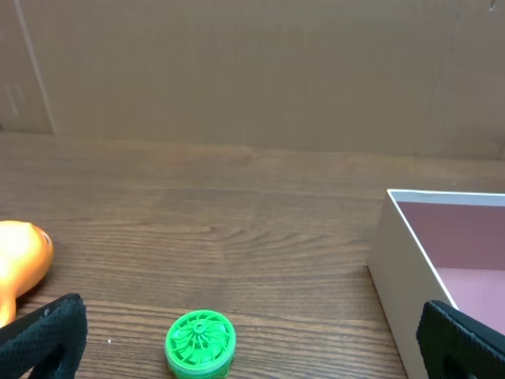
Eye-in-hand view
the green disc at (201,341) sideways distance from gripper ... Left 3.8 centimetres
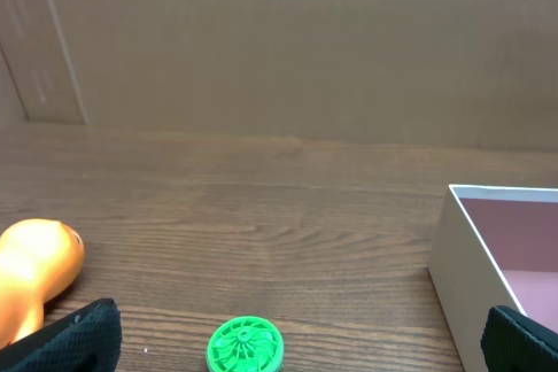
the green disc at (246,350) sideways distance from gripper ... Left 3.8 centimetres
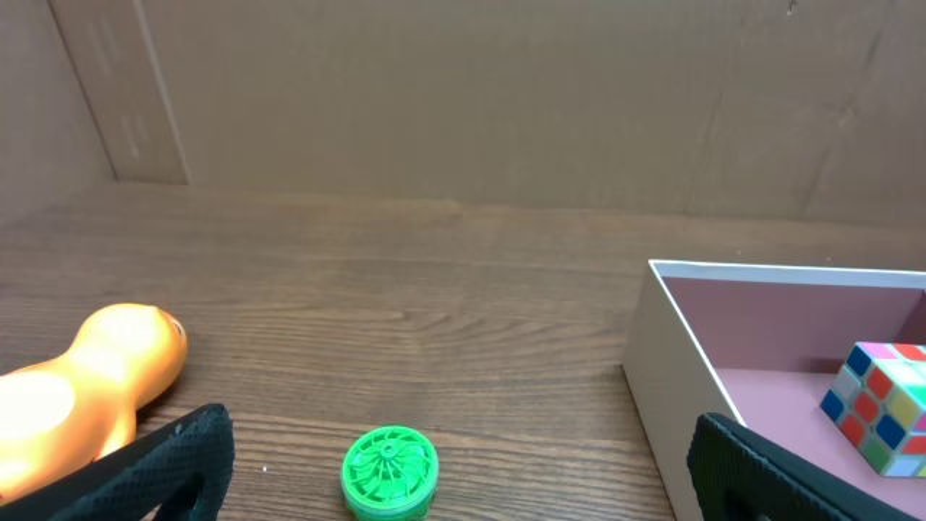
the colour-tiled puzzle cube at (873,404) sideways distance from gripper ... Right 24.7 centimetres
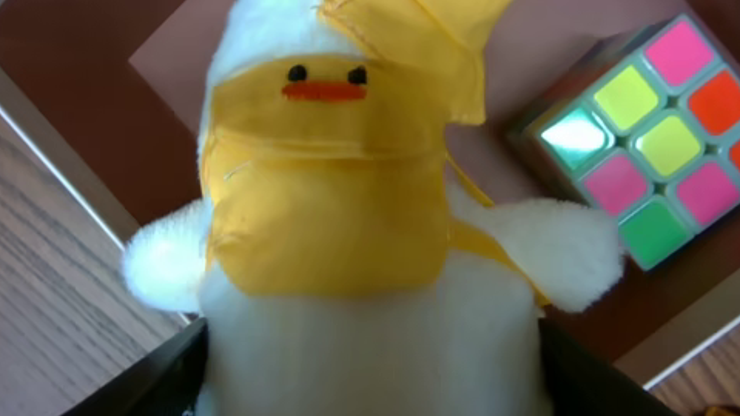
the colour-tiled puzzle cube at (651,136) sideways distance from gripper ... Right 8.5 centimetres
